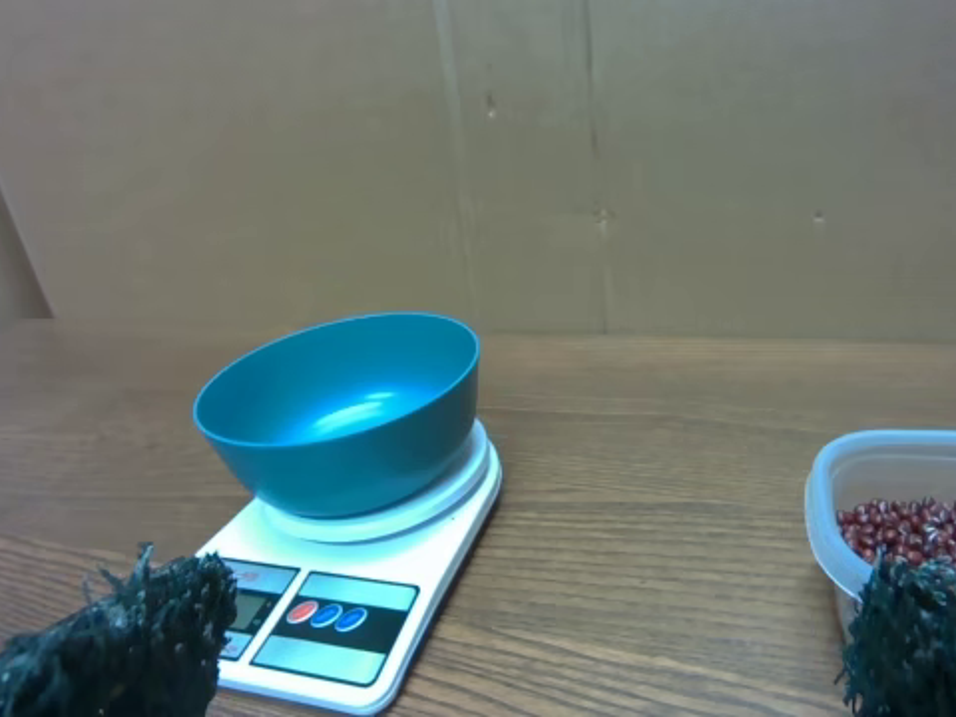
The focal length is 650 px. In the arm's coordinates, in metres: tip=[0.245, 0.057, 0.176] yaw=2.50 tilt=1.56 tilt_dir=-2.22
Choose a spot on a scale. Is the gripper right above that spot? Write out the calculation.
Scale: pixel (345, 580)
Spot straight below the gripper: below the image
Offset right in the image ≈ -0.125 m
Offset up in the image ≈ 0.185 m
Image right, in the arm's axes = (cos(yaw), sin(yaw)) = (cos(2.50), sin(2.50)) = (-0.801, 0.598)
Image up, in the arm's axes = (-sin(yaw), cos(yaw)) = (-0.598, -0.801)
Move = offset right × image right + offset up × image up = -0.125 × (-0.801, 0.598) + 0.185 × (-0.598, -0.801) = (-0.011, -0.223) m
New position = tip + move = (0.245, 0.057) + (-0.011, -0.223) = (0.234, -0.166) m
Length of the move = √((-0.011)² + (-0.223)²) = 0.223 m
Lined up (within 0.02 m)? 0.223 ≥ 0.02, so no
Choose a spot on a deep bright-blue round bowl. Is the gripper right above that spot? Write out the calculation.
Deep bright-blue round bowl: pixel (337, 415)
Spot straight below the gripper: below the image
Offset right in the image ≈ -0.165 m
Offset up in the image ≈ 0.321 m
Image right, in the arm's axes = (cos(yaw), sin(yaw)) = (cos(2.50), sin(2.50)) = (-0.801, 0.598)
Image up, in the arm's axes = (-sin(yaw), cos(yaw)) = (-0.598, -0.801)
Move = offset right × image right + offset up × image up = -0.165 × (-0.801, 0.598) + 0.321 × (-0.598, -0.801) = (-0.060, -0.356) m
New position = tip + move = (0.245, 0.057) + (-0.060, -0.356) = (0.185, -0.299) m
Length of the move = √((-0.060)² + (-0.356)²) = 0.361 m
Lined up (within 0.02 m)? 0.361 ≥ 0.02, so no
